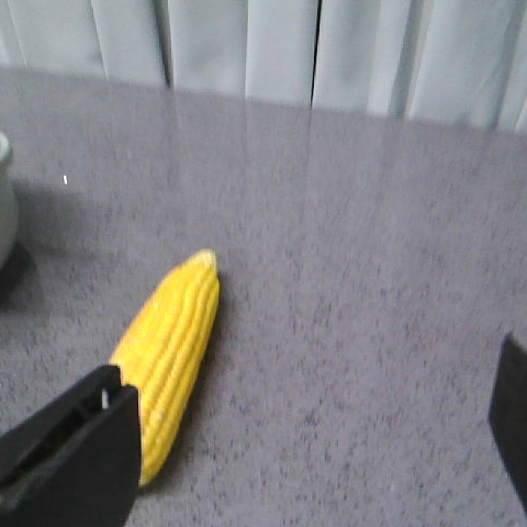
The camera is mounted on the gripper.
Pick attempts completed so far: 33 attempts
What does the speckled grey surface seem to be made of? Stone or a stone-like material
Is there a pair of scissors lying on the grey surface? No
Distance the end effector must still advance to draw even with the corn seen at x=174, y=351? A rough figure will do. 174 mm
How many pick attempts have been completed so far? 33 attempts
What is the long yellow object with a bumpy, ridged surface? An ear of corn
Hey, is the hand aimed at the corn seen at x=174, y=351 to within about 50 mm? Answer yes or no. No
